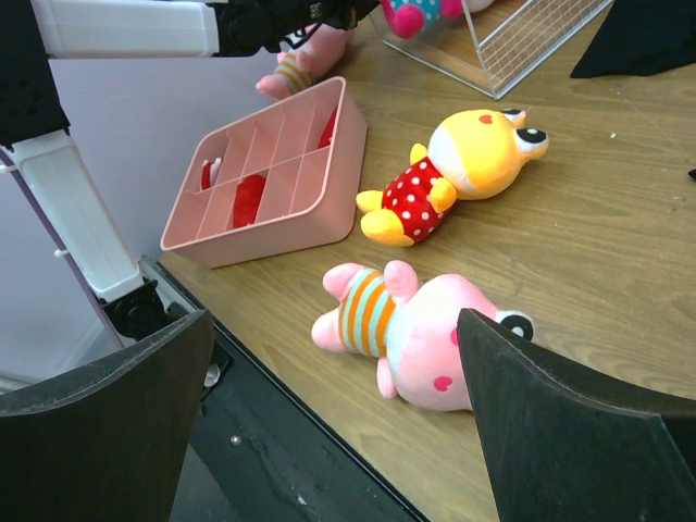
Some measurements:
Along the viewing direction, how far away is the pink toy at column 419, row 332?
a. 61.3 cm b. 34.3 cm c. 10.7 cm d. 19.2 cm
b
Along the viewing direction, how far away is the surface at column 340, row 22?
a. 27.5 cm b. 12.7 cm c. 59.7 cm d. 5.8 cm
c
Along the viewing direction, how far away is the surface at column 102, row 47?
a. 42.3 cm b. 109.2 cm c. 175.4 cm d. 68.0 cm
a
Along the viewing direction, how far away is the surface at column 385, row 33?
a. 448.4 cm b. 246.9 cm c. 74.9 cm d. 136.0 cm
c
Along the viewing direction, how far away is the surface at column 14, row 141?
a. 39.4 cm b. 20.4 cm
a
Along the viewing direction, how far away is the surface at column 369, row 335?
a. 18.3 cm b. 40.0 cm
b
